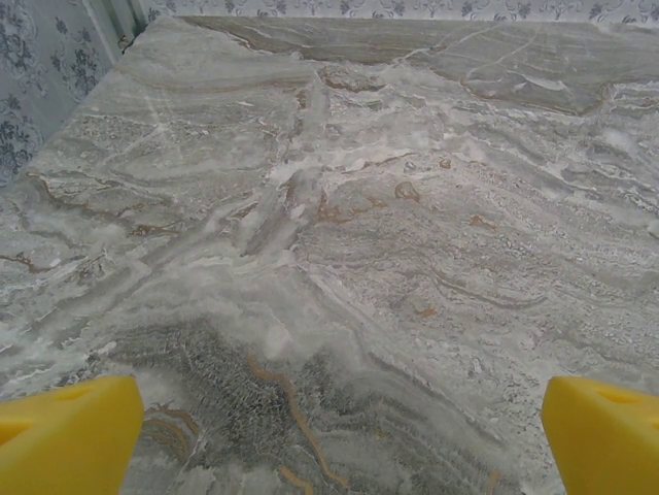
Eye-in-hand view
Operator: Say how much deeper point x=575, y=20 sits than point x=311, y=336. Answer in centimetres.
Robot: 19 centimeters
Operator: Please compare point x=339, y=451 and point x=212, y=259 and say which is nearer to the camera.
Robot: point x=339, y=451
Operator: From this vantage point, how far off is point x=592, y=218 (centimetres)?
Robot: 21 centimeters
Operator: what is distance of point x=514, y=408 to the camera
Answer in centimetres.
Robot: 15 centimeters
Operator: Can you measure point x=311, y=336 to point x=514, y=408 (centimetres)?
Robot: 8 centimeters
Operator: Give me the depth of point x=549, y=415. Answer in centimetres.
Robot: 9 centimeters
Operator: I want to know how far point x=212, y=259 is from point x=575, y=20. Answer in centimetres.
Robot: 39 centimeters
Operator: Could you tell me how far apart point x=339, y=451 and point x=549, y=415 really are (centimetres)?
Robot: 8 centimeters
